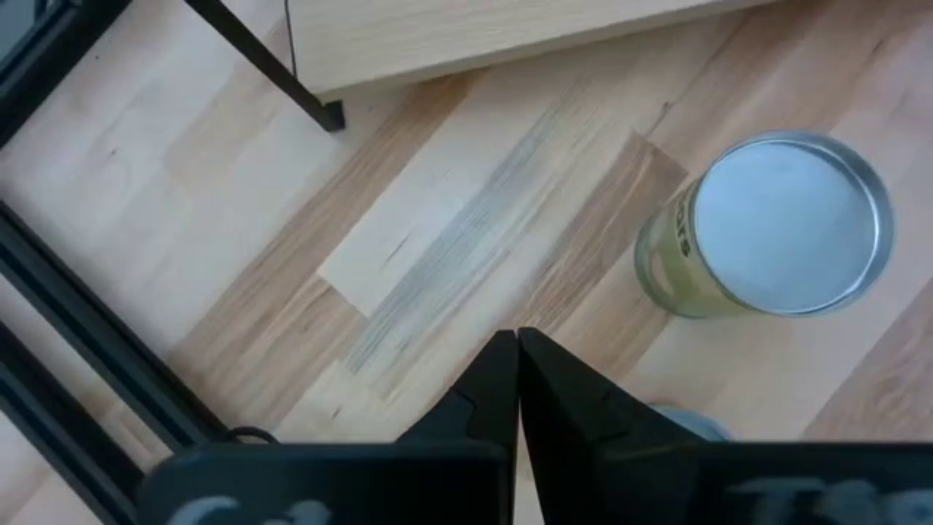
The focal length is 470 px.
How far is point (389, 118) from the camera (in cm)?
29.0
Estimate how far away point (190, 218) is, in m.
0.30
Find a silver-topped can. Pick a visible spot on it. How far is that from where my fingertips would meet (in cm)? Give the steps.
Where the fingertips would meet: pixel (514, 349), depth ~ 11.0 cm
Silver-topped can: pixel (768, 241), depth ~ 17.0 cm
Ahead = object depth - fingertip depth = 17.0 - 11.0 = 6.0 cm
Right of the fingertips ~ 9.8 cm
Down from the fingertips ~ -2.9 cm
Total distance = sqrt(ahead**2 + right**2 + down**2) = sqrt(6.0**2 + 9.8**2 + (-2.9)**2) = 11.9 cm
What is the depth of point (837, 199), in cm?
16.9
